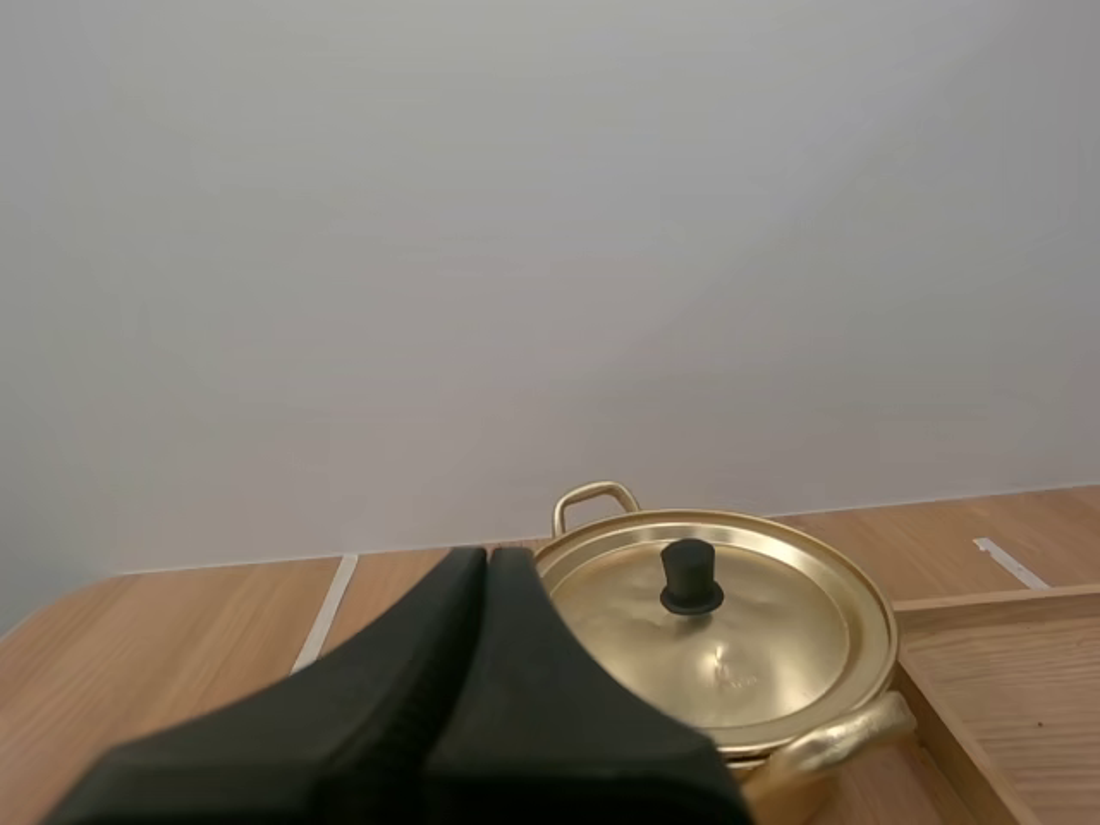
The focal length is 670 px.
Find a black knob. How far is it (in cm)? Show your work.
Pixel: (693, 593)
Edge pixels: (691, 538), (691, 614)
Size in the image = 614 − 538 = 76 px
Actual size ≈ 3.2 cm
Depth = focal length × actual size ÷ size in the image = 670 × 3.2 ÷ 76 = 28.2 cm
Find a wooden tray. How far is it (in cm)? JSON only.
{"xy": [999, 674], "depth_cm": 32.9}
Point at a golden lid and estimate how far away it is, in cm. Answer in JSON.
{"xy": [796, 645], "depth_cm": 27.1}
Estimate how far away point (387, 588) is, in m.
0.46
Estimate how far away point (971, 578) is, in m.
0.42
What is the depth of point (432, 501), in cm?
49.8
